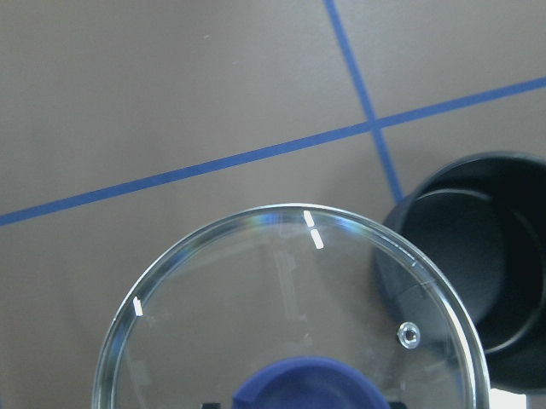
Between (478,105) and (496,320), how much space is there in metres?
0.206

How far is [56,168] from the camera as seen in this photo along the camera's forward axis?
381 millimetres

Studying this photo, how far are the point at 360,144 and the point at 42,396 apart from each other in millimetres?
373

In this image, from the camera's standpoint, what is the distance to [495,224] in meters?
0.367

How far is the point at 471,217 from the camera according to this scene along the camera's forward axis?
1.207ft

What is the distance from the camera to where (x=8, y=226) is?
374 millimetres

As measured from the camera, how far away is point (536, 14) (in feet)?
1.329

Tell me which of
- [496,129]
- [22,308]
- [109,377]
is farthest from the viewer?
[496,129]

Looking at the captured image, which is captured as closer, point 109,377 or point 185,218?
point 109,377

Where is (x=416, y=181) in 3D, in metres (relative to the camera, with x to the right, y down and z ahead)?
(0.138, -0.023, 0.380)

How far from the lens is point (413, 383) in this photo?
0.831 feet

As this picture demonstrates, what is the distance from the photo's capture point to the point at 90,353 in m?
0.357

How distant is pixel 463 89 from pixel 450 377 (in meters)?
0.284

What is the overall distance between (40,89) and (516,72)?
1.563 ft

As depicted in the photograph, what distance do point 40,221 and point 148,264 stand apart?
0.112 m

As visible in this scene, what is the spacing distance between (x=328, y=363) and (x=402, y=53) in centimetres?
33.6

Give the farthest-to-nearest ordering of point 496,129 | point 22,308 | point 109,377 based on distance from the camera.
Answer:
1. point 496,129
2. point 22,308
3. point 109,377

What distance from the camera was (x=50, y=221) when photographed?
0.374 metres

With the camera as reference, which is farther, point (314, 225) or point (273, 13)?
point (273, 13)

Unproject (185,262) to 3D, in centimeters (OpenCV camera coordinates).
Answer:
(-5.2, 3.3, 23.6)

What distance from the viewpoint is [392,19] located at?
40.4 centimetres

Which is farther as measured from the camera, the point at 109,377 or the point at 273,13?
the point at 273,13

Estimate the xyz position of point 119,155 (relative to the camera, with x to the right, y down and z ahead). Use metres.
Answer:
(-0.148, -0.049, 0.383)
